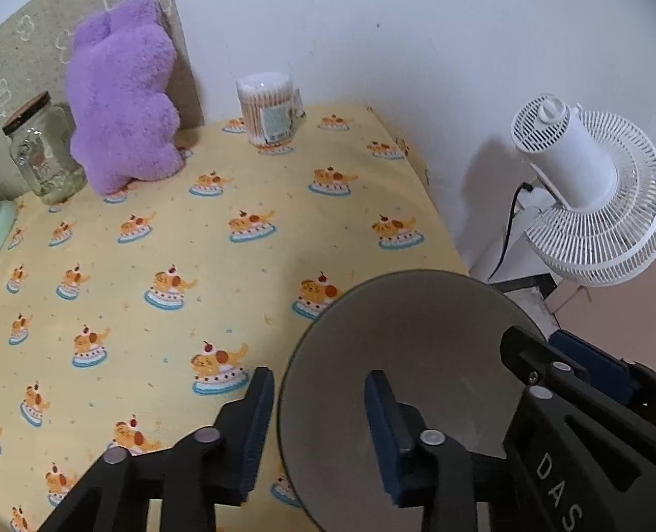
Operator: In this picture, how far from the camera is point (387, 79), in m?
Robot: 0.364 meters
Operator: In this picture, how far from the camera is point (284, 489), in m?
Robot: 0.140 meters
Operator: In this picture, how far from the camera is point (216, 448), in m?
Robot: 0.068 meters
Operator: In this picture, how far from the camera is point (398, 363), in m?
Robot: 0.143 meters
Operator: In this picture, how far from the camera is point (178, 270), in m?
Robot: 0.224 meters
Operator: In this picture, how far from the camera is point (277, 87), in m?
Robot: 0.269 meters
